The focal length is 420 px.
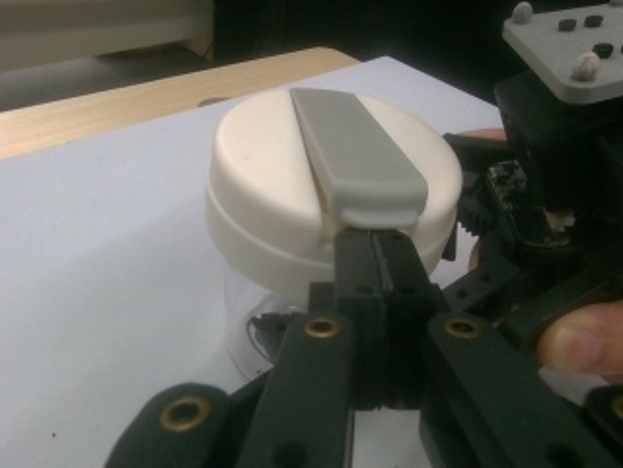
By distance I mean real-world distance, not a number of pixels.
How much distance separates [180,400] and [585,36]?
0.415ft

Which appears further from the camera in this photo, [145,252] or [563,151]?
[145,252]

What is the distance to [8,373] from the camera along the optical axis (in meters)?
0.180

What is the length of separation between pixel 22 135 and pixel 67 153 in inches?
3.08

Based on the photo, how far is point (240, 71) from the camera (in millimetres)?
491

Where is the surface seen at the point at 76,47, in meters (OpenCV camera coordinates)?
(-0.747, -0.594, 1.369)

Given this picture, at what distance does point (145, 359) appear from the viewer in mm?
193

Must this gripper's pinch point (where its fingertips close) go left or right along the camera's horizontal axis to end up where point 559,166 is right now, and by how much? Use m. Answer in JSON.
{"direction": "right", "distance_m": 0.051}

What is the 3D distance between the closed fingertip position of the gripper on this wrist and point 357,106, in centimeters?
6.2

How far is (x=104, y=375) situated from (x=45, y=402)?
0.022 metres

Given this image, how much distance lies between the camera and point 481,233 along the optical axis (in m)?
0.148

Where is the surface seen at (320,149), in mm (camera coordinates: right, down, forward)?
(2, -21, 105)

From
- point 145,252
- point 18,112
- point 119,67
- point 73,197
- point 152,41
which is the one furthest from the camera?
point 119,67

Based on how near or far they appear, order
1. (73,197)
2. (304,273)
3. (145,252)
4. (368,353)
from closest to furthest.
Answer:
1. (368,353)
2. (304,273)
3. (145,252)
4. (73,197)

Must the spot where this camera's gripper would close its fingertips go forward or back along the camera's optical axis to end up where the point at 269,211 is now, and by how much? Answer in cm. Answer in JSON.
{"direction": "back", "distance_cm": 2.0}

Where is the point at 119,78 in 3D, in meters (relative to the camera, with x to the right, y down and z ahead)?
(-0.799, -0.647, 1.788)

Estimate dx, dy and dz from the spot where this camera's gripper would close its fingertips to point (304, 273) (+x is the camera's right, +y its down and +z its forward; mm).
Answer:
(-15, 2, -15)

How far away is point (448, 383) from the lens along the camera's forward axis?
63 mm

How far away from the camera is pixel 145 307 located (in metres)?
0.213

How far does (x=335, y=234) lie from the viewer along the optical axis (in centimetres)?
9.4

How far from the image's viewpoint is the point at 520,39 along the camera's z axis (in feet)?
0.376

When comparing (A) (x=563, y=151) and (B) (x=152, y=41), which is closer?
(A) (x=563, y=151)

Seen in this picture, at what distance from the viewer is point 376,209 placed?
96mm

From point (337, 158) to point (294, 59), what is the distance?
1.605 ft

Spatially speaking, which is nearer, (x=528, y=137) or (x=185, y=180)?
(x=528, y=137)

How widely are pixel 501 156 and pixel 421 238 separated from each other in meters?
0.082

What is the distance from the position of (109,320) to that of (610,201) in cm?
20.6
